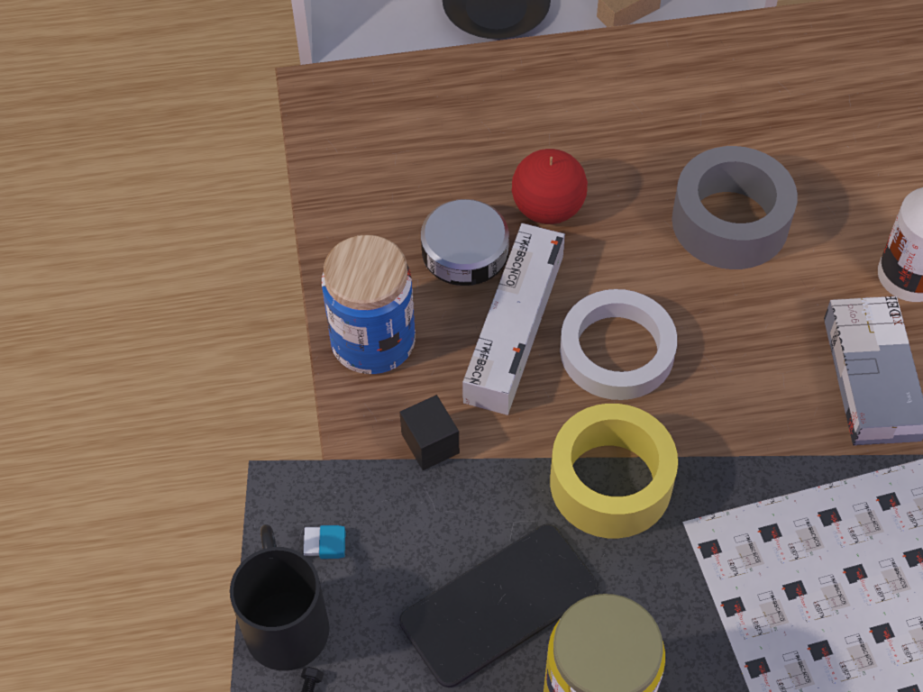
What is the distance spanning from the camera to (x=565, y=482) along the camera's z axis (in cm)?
127.6

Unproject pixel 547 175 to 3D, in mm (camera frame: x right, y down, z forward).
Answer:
(82, -164, 1431)

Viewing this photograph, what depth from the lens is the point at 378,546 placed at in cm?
129.9

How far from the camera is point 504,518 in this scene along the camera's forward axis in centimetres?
131.2

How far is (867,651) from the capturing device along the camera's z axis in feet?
4.08

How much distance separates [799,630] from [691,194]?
17.04 inches

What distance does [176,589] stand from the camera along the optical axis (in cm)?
220.1

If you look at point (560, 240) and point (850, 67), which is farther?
point (850, 67)

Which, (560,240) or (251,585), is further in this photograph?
(560,240)

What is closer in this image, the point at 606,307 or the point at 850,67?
the point at 606,307

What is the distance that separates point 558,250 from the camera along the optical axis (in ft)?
4.65

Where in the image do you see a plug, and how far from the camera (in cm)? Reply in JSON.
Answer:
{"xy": [325, 541], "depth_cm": 128.6}

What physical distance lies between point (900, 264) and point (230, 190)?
146.4cm

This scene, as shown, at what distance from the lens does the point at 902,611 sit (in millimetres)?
1262

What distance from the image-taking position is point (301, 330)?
2.44m

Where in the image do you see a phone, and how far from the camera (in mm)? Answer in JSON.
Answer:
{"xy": [497, 605], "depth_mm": 1260}

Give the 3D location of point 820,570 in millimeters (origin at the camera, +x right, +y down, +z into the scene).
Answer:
(308, 193, 1282)

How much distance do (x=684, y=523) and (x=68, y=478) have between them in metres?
1.28

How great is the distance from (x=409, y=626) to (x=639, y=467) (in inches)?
10.02
